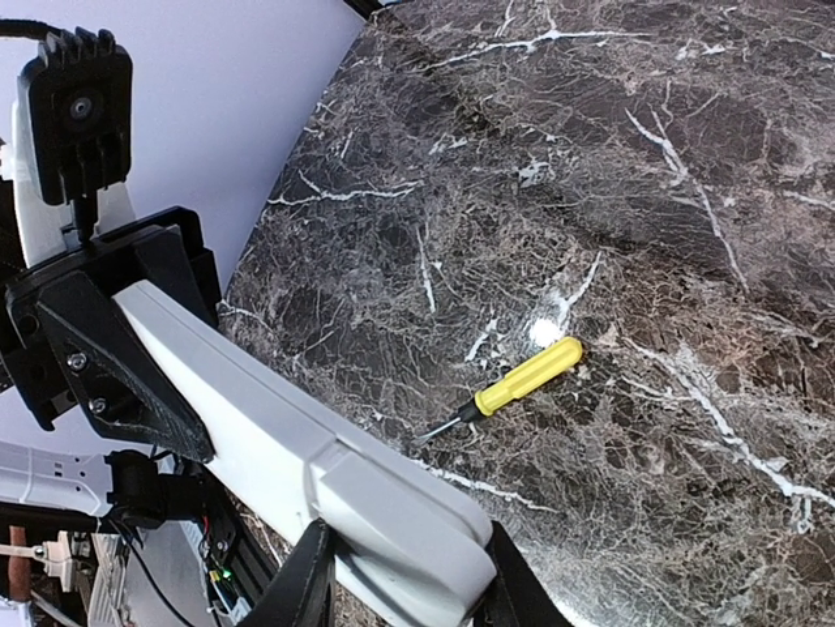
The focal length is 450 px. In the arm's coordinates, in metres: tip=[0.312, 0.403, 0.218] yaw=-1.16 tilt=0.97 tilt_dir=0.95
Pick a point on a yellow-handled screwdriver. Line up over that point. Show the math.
Yellow-handled screwdriver: pixel (557, 358)
Spot straight below the gripper: (406, 542)
Gap right in the picture ~ -0.021 m, ignoring height (the point only appears right of the landing spot because of the viewpoint)
Gap up in the picture ~ 0.083 m
Picture right, in the arm's axes = (cos(yaw), sin(yaw)) = (cos(-1.16), sin(-1.16)) = (0.399, -0.917)
Picture up, in the arm's axes = (-sin(yaw), cos(yaw)) = (0.917, 0.399)
Move = gap right * picture right + gap up * picture up = -0.021 * (0.399, -0.917) + 0.083 * (0.917, 0.399) = (0.068, 0.052) m
Goal = tip + move = (0.312, 0.403) + (0.068, 0.052) = (0.380, 0.455) m
Distance to move = sqrt(0.068**2 + 0.052**2) = 0.086 m
Lined up before the move (within 0.02 m)? 0.086 >= 0.02, so no
